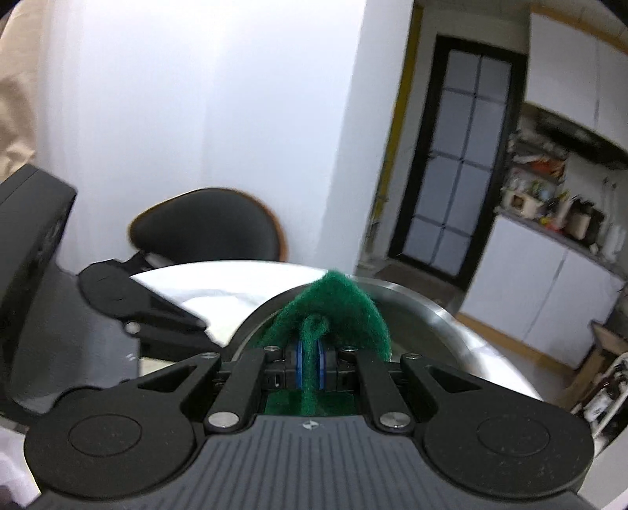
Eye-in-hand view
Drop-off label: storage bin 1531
How far from the camera would you say the black chair near 208,226 is? Use centimetres. Number only.
63.3

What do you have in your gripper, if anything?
I'm holding a green cloth.

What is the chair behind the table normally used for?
Sitting on

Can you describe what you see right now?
A black gripper holds a green cloth in front of a round metal dish on a white table, with a dark chair, a paned door and white kitchen cabinets behind.

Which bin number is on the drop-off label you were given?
Bin 1531

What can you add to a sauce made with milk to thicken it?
Flour or cornstarch

